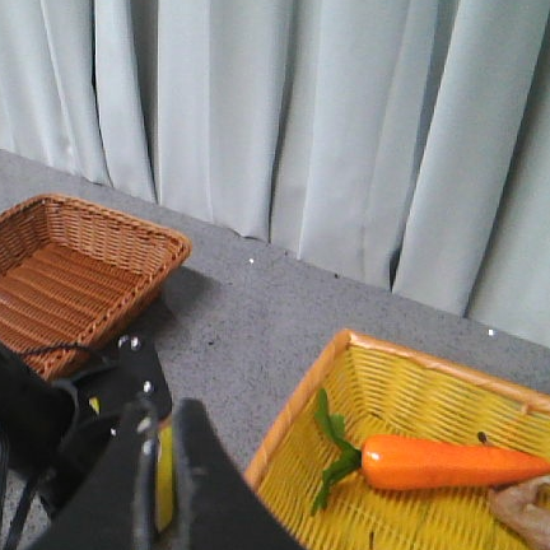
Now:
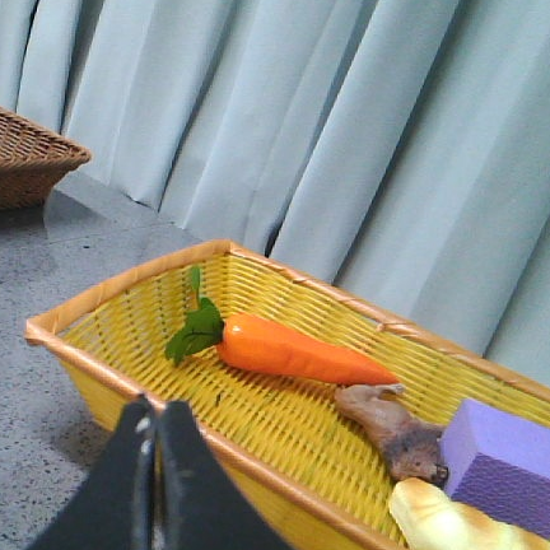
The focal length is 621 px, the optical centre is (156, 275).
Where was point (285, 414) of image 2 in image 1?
[441, 533]
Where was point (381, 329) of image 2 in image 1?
[526, 411]
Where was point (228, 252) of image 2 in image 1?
[349, 344]
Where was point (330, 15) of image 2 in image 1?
[403, 41]
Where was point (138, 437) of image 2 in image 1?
on the gripper
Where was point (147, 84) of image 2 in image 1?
[224, 132]
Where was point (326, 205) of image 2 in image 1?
[444, 230]
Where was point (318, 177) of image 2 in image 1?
[429, 206]
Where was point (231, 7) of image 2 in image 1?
[290, 35]
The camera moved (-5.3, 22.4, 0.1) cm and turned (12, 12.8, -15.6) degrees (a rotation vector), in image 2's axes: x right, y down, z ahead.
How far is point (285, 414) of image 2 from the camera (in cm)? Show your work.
In image 1: (441, 533)
Lens distortion: small
With the camera's turn undone = (441, 533) rotated by (-12, -12.8, 15.6) degrees = (212, 734)
Parallax in y = 734 − 414 = 320 px
Pixels from centre = 734 − 275 = 459 px
Depth = (focal length × move down − pixels from centre × move ahead) / parallax = (621 × 22.4 − 459 × 0.1) / 320 = (13910.4 − 45.9) / 320 = 13864.5 / 320 = 43.3 cm
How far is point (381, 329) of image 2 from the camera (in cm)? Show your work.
In image 1: (526, 411)
Lens distortion: small
With the camera's turn undone = (526, 411) rotated by (-12, -12.8, 15.6) degrees = (316, 612)
Parallax in y = 612 − 329 = 283 px
Pixels from centre = 612 − 275 = 337 px
Depth = (focal length × move down − pixels from centre × move ahead) / parallax = (621 × 22.4 − 337 × 0.1) / 283 = (13910.4 − 33.7) / 283 = 13876.7 / 283 = 49.0 cm
